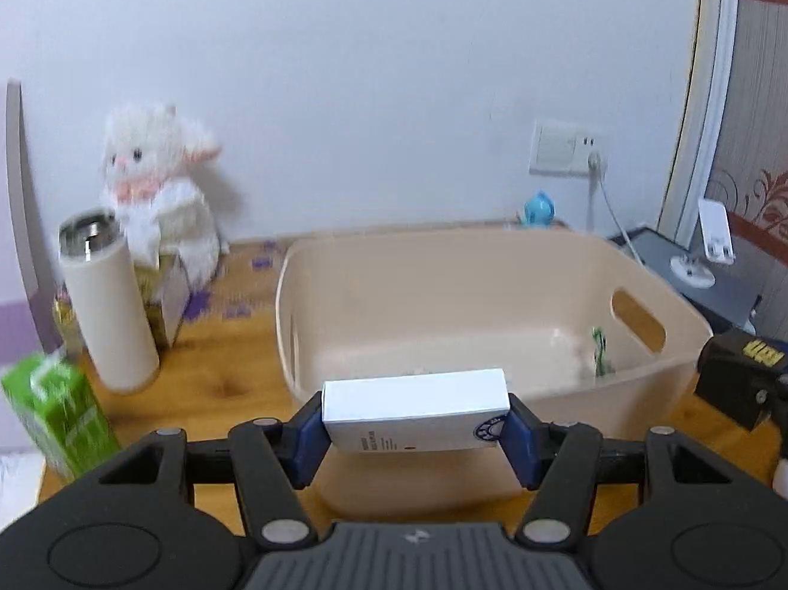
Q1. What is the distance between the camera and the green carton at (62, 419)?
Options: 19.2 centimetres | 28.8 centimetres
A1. 19.2 centimetres

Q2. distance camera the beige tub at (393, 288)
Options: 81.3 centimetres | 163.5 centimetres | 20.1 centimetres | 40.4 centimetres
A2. 40.4 centimetres

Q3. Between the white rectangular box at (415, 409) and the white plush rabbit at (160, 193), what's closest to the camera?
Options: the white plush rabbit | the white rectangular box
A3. the white rectangular box

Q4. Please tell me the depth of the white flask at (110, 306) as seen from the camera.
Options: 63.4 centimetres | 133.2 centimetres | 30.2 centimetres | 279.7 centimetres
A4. 30.2 centimetres

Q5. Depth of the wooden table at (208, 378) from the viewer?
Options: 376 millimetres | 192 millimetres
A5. 376 millimetres

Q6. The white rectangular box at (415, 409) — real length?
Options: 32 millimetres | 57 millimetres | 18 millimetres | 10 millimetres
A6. 57 millimetres

